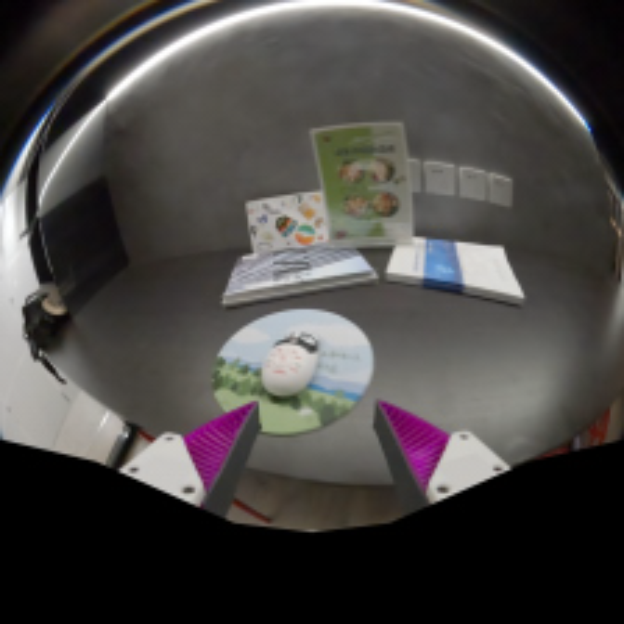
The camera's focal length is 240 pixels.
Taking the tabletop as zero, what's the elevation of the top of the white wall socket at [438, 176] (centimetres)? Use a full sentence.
Measured up from the tabletop, the highest point of the white wall socket at [438, 176] is at 22.9 centimeters.
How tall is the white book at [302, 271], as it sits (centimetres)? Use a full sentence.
The white book at [302, 271] rises 2.4 centimeters from the tabletop.
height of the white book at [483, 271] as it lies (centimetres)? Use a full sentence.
The white book at [483, 271] stands 3.0 centimeters high.
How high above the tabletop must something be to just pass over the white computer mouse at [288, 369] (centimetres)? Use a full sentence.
Measured up from the tabletop, the highest point of the white computer mouse at [288, 369] is at 3.7 centimeters.
